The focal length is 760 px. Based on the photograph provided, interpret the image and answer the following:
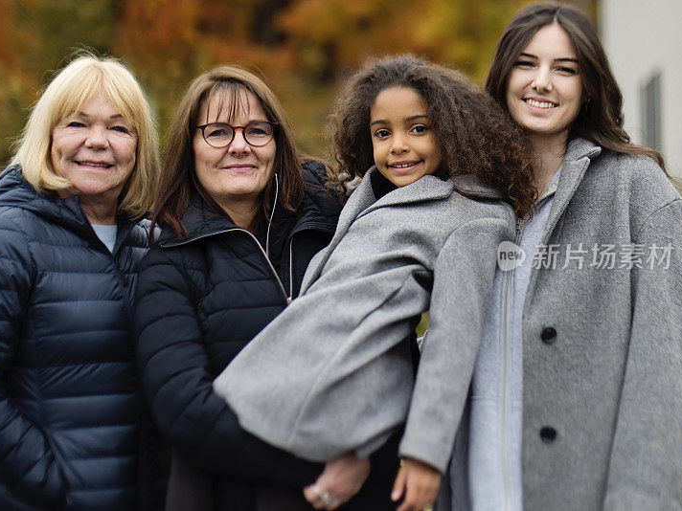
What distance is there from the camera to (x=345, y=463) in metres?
2.07

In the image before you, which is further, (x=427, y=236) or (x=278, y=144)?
(x=278, y=144)

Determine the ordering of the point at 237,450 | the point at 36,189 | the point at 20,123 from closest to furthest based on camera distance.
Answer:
the point at 237,450 → the point at 36,189 → the point at 20,123

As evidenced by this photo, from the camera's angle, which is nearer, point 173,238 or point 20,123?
point 173,238

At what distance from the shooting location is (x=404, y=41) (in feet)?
53.8

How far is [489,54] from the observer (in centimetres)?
1436

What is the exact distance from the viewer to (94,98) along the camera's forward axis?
2.62m

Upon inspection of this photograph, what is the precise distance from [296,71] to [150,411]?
613 inches

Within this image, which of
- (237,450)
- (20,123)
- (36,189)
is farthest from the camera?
(20,123)

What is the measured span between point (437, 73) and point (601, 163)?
0.60 metres

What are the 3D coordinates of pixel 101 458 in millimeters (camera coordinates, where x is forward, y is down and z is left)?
(2402, 645, 761)

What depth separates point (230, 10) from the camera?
16364 millimetres

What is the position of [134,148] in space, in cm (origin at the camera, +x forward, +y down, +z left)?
(273, -38, 74)

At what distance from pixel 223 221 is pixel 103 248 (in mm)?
434

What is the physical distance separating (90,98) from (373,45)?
15261 millimetres

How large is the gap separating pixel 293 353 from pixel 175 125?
3.31ft

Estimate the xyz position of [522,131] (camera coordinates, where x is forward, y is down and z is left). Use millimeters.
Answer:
(2492, -404, -591)

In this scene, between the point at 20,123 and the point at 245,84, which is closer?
the point at 245,84

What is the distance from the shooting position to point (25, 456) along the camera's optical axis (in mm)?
2250

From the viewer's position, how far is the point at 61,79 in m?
2.60

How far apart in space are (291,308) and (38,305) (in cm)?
86

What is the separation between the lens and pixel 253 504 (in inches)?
89.1

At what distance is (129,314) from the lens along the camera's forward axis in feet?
8.21
